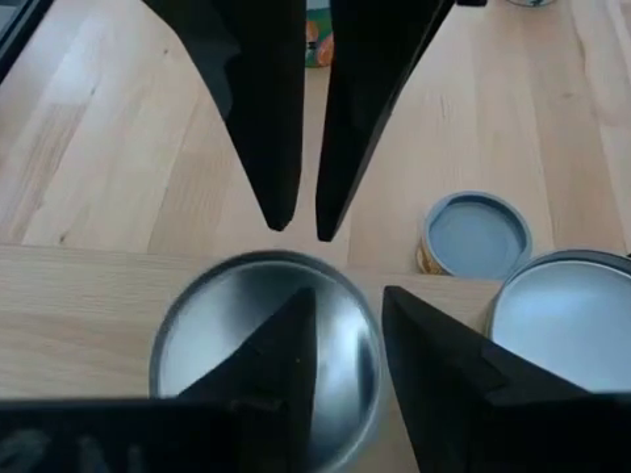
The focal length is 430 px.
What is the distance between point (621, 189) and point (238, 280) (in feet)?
1.01

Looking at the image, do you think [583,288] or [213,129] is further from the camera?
[213,129]

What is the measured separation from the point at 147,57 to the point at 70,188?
0.488ft

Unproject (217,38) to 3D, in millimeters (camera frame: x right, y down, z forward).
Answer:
(-21, -42, 91)

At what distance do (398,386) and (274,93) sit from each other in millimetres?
73

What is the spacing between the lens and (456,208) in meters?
0.28

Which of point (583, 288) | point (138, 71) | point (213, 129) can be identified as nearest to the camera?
point (583, 288)

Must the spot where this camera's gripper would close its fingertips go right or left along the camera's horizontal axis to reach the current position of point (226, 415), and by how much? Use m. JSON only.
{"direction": "left", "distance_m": 0.017}

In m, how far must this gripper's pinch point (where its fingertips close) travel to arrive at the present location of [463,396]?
0.05

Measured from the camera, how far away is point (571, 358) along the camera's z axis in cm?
12.5

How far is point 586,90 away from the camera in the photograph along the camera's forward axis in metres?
0.35

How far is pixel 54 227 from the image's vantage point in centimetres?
31.0

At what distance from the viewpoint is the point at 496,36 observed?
15.24 inches

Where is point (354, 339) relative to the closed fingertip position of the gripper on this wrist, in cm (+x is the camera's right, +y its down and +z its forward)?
(0.2, 1.3, 1.9)

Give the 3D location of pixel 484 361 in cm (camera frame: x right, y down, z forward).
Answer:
(2.7, 2.0, 6.7)

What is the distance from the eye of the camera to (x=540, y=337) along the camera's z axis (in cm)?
12.8

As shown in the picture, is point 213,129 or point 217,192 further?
point 213,129

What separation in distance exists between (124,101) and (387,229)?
25.1cm

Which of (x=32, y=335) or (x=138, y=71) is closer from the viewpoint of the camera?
(x=32, y=335)

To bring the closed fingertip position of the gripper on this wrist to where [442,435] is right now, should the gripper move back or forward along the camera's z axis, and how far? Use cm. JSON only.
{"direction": "back", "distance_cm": 3.8}

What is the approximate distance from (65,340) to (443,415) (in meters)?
0.22

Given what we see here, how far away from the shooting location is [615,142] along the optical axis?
32.8 centimetres

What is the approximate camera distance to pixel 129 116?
1.175 ft

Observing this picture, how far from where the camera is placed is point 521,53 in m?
0.38

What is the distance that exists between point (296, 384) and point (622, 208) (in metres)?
0.33

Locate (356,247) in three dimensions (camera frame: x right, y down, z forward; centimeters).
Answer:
(2.9, 0.8, 29.5)

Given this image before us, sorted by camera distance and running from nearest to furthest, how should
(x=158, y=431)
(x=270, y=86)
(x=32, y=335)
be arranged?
(x=158, y=431) → (x=270, y=86) → (x=32, y=335)
